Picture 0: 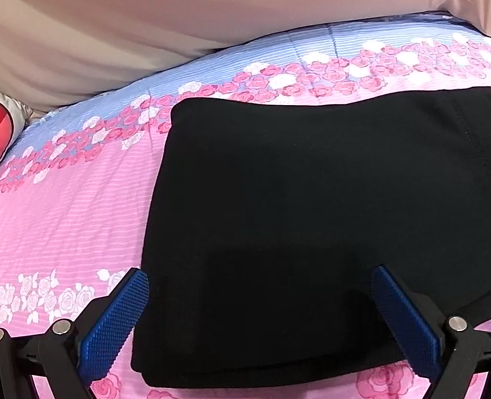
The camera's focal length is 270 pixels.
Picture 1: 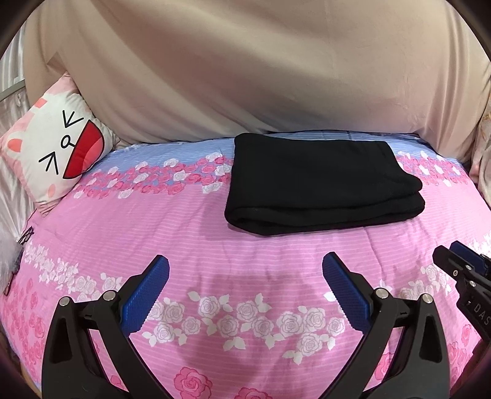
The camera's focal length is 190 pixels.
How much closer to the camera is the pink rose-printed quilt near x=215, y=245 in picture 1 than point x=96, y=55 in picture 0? 153 millimeters
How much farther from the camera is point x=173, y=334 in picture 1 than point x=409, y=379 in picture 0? 35 millimeters
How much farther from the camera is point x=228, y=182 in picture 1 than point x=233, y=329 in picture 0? 197 millimeters
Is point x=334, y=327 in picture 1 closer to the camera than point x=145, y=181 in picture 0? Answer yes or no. yes
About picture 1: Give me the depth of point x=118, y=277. 194 millimeters
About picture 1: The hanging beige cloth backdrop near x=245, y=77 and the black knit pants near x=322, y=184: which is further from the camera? the hanging beige cloth backdrop
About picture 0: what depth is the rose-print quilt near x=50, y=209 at 290 millimeters
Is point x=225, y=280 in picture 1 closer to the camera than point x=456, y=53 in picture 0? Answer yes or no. yes
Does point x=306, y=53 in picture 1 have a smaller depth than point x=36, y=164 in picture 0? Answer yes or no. yes
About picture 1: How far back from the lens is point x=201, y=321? 156 millimeters
